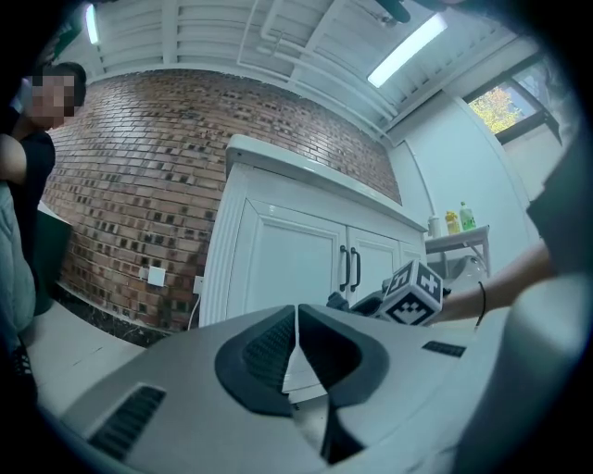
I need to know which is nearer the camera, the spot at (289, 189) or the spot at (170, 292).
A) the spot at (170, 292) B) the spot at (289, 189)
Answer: B)
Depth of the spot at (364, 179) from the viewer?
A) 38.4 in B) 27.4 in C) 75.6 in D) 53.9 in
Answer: D)
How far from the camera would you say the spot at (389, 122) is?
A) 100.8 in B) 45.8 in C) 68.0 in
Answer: C)
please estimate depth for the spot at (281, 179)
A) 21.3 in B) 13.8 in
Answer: B)
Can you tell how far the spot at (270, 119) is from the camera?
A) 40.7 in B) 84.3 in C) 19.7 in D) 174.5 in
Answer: A)
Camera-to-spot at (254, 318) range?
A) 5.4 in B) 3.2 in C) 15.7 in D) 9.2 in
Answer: B)
